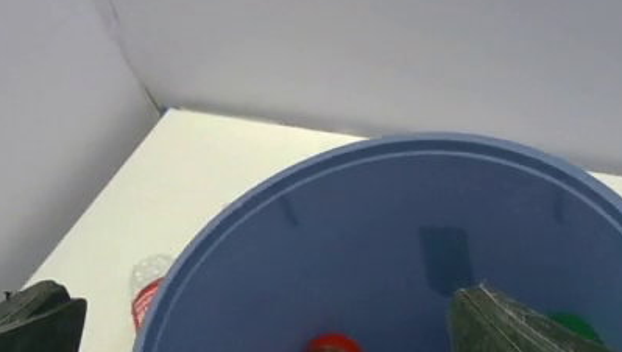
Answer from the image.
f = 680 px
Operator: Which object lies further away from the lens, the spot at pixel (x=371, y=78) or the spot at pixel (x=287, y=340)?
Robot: the spot at pixel (x=371, y=78)
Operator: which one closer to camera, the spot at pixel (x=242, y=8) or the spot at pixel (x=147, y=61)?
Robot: the spot at pixel (x=242, y=8)
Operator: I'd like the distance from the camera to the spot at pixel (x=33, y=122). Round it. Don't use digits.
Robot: eighty-three centimetres
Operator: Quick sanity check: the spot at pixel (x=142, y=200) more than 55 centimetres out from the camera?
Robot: yes
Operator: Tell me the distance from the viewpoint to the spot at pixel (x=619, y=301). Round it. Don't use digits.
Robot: thirty-two centimetres
